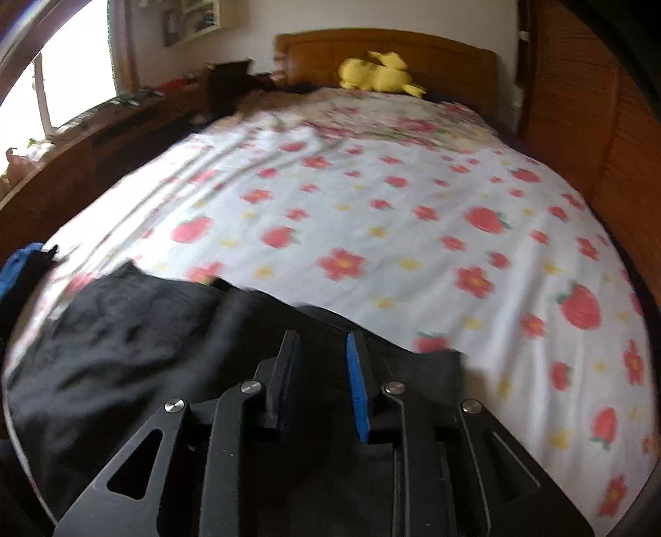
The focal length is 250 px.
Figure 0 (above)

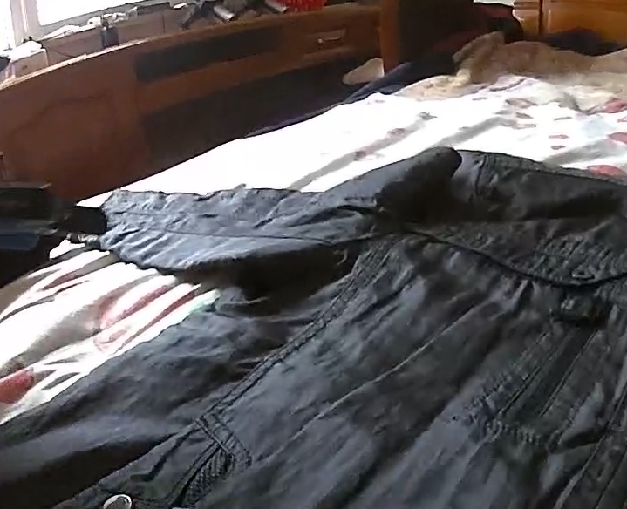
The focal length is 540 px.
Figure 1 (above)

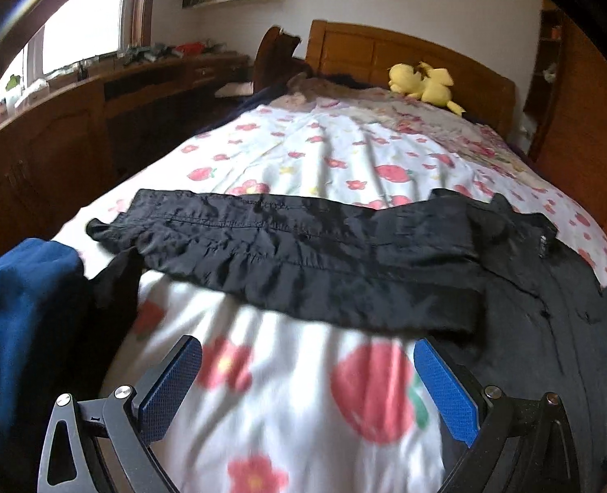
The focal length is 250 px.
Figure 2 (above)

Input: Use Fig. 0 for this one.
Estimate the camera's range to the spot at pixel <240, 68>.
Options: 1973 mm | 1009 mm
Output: 1009 mm
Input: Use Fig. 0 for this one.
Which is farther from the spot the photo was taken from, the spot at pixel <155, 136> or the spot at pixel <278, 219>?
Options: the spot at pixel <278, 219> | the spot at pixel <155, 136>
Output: the spot at pixel <155, 136>
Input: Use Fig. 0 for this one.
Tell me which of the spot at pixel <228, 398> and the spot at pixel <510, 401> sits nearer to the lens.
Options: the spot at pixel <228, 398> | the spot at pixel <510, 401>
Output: the spot at pixel <228, 398>
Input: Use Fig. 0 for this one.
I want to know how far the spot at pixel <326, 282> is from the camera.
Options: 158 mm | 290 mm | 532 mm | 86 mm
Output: 290 mm
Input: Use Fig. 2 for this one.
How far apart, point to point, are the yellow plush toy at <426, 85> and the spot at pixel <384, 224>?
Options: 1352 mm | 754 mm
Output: 1352 mm
